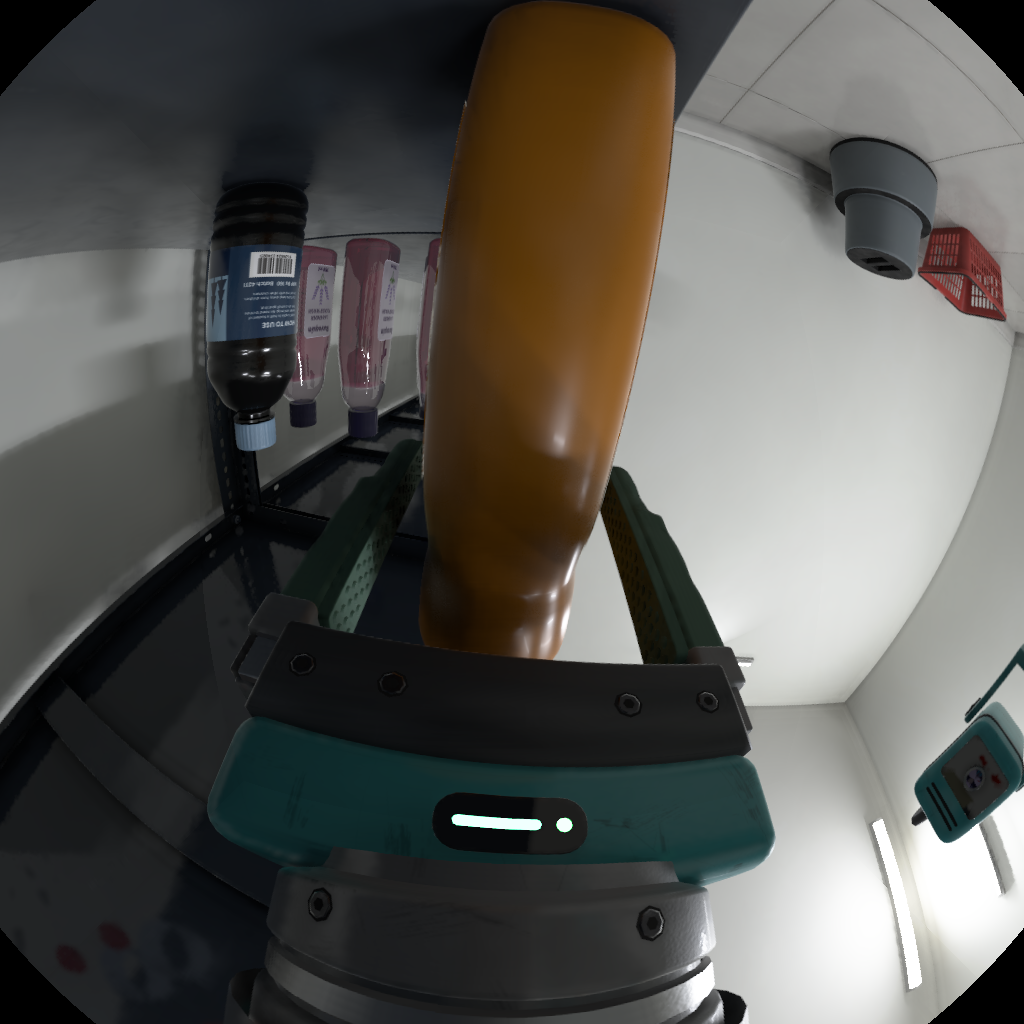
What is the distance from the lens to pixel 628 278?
0.212 feet

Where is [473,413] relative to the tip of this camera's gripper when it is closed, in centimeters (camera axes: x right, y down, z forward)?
(-0.8, -0.2, -8.9)

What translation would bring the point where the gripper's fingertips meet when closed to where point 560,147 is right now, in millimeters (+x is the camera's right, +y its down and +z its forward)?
(9, -49, -116)

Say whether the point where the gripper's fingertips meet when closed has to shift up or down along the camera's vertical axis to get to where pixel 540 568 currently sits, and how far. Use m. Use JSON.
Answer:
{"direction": "down", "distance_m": 0.032}

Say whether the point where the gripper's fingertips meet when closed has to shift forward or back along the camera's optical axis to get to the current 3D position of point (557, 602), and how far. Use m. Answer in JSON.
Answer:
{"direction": "back", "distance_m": 0.060}

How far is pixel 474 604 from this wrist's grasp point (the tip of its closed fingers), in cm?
7.7

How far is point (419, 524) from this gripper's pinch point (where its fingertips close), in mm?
442

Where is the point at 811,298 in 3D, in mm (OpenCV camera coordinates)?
(1120, -798, 1037)

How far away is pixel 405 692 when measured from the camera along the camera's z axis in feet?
0.176

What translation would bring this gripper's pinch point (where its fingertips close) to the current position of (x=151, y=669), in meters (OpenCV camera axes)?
(-0.358, 0.174, 0.089)

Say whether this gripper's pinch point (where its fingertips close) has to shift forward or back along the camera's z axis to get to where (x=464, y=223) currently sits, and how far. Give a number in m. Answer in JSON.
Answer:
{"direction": "back", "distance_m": 0.105}

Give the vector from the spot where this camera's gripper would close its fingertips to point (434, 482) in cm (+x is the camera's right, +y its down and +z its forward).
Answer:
(-1.8, 1.1, -7.7)

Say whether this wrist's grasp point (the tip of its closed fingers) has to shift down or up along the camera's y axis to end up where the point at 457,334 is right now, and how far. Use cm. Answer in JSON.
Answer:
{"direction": "up", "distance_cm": 1.7}

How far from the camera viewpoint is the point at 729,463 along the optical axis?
138.0 centimetres

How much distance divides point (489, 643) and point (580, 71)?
0.455 ft

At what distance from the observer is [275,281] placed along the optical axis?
0.183 m

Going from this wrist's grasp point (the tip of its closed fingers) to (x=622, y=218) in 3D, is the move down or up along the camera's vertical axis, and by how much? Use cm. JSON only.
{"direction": "up", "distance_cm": 3.6}

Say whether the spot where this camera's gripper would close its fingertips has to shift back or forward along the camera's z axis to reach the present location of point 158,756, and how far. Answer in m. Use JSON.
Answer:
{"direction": "forward", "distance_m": 0.021}

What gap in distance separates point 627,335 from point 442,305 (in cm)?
3.8

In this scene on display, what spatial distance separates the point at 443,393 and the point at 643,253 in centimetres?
5.0
